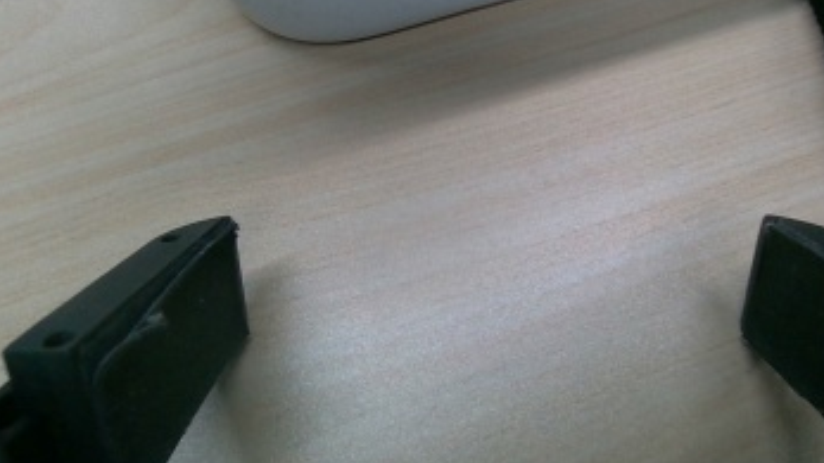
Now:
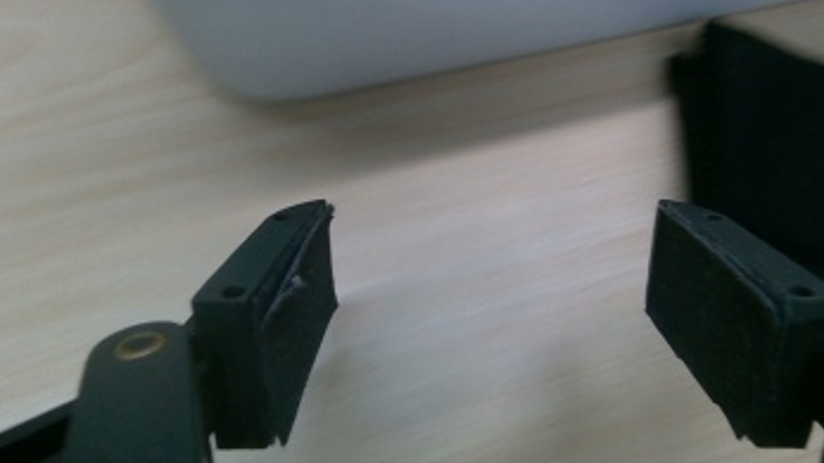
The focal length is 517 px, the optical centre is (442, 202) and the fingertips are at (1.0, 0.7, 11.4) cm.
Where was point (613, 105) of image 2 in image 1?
[739, 14]
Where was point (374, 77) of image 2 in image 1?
[454, 0]
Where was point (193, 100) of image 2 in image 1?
[243, 50]
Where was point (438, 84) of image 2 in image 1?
[525, 8]
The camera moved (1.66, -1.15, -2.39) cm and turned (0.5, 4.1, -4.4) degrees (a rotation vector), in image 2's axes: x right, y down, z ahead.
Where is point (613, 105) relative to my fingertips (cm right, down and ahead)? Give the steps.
Same point in image 1: (739, 14)
Lens distortion: small
Without the rotation = (739, 14) rotated by (-0.5, -4.1, 4.4) degrees = (704, 47)
Shift in x = 704 - 613 = 91 px
Pixels from centre = 704 - 442 = 262 px
Depth = (focal length × move right - pixels from centre × move ahead) / shift = (517 × 1.66 - 262 × (-2.39)) / 91 = (858.22 - (-626.18)) / 91 = 1484.4 / 91 = 16.3 cm
Right of the camera = (x - centre x) × depth / focal length = (613 - 442) × 16.3 / 517 = 5.4 cm
Down from the camera = (y - centre y) × depth / focal length = (105 - 202) × 16.3 / 517 = -3.1 cm
Offset = (right, down, depth) - fingertips = (5.4, -3.1, 16.3) - (1.0, 0.7, 11.4) = (4.4, -3.8, 4.9) cm
Would the fingertips close on that exact spot? no
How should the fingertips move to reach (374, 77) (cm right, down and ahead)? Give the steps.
Same point in image 1: (454, 0)
Lens distortion: small
Without the rotation = (454, 0) rotated by (-0.5, -4.1, 4.4) degrees = (432, 5)
Shift in y = 5 - 77 = -72 px
Pixels from centre = 5 - 202 = -197 px
Depth = (focal length × move down - pixels from centre × move ahead) / shift = (517 × (-1.15) - (-197) × (-2.39)) / (-72) = (-594.55 - 470.83) / (-72) = -1065.38 / (-72) = 14.8 cm
Right of the camera = (x - centre x) × depth / focal length = (374 - 442) × 14.8 / 517 = -1.9 cm
Down from the camera = (y - centre y) × depth / focal length = (77 - 202) × 14.8 / 517 = -3.6 cm
Offset = (right, down, depth) - fingertips = (-1.9, -3.6, 14.8) - (1.0, 0.7, 11.4) = (-2.9, -4.3, 3.4) cm
Would the fingertips close on that exact spot? no
